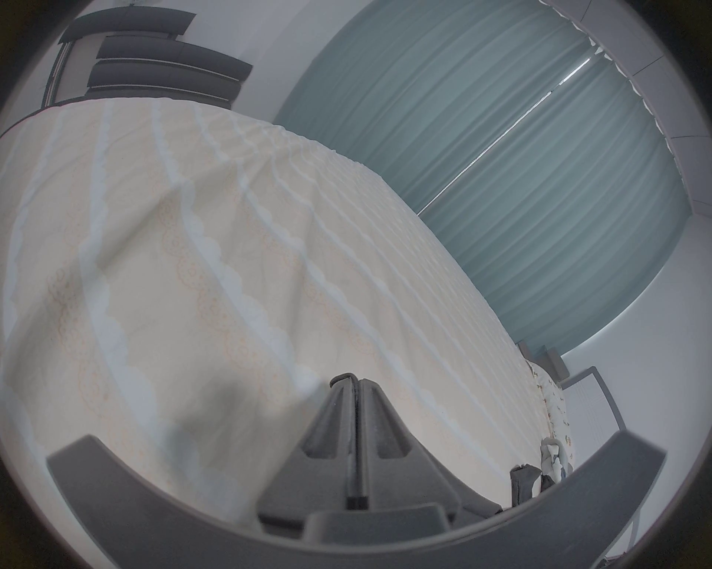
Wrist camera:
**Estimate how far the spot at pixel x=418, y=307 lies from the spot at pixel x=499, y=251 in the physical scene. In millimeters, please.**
1219 millimeters.

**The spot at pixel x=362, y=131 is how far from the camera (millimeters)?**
1214 millimeters.

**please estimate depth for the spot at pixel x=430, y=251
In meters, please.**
0.599 meters.

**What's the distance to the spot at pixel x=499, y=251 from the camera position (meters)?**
1.100 meters.

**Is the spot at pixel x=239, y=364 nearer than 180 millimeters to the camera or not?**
Yes.

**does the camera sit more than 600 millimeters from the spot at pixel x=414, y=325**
No.

